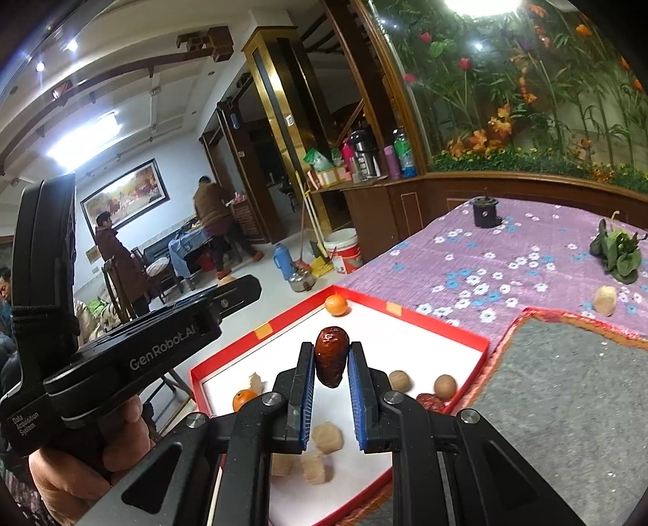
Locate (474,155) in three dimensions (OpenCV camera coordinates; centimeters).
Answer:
(84.2, -74.8, 108.7)

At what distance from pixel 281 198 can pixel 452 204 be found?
3.893 meters

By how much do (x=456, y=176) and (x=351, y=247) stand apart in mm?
1062

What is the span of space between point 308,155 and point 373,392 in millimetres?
2157

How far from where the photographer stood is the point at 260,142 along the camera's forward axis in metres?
4.035

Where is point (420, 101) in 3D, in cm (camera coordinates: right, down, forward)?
(58.3, -115.0, 113.9)

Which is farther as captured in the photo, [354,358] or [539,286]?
[539,286]

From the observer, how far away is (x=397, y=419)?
0.222 ft

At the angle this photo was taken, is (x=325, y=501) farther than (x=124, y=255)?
No

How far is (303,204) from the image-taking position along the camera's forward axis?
7.305 feet

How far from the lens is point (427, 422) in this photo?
6.2 cm

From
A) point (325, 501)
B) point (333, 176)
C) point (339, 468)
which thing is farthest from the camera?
point (333, 176)

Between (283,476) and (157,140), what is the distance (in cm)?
569.5

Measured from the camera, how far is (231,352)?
0.328 meters

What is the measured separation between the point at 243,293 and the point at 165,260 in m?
3.945

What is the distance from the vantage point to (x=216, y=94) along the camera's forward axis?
2740 millimetres

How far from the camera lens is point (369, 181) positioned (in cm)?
165.2

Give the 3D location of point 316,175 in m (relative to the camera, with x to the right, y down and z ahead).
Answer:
(-0.085, -0.972, 2.006)

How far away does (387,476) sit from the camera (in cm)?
13.9

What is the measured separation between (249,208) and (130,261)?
2.187 metres

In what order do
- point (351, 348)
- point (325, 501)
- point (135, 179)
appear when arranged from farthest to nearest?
1. point (135, 179)
2. point (325, 501)
3. point (351, 348)

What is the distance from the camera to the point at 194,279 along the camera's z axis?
3.663 metres

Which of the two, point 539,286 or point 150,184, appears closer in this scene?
point 539,286
